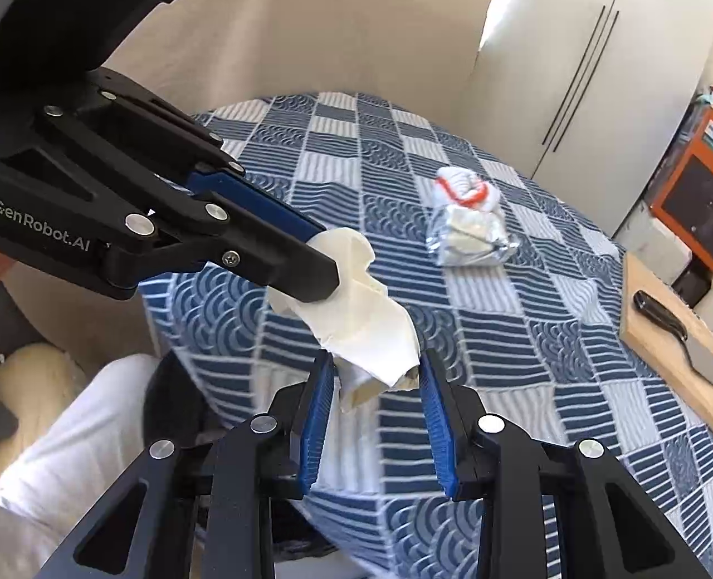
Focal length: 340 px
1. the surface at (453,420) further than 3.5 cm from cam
Yes.
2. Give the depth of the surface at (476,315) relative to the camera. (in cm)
27.6 cm.
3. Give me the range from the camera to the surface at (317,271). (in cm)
11.4 cm.
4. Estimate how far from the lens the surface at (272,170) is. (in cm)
35.7 cm.
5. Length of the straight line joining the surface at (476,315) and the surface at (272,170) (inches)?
10.3 in.
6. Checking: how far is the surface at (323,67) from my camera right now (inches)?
21.6 in.
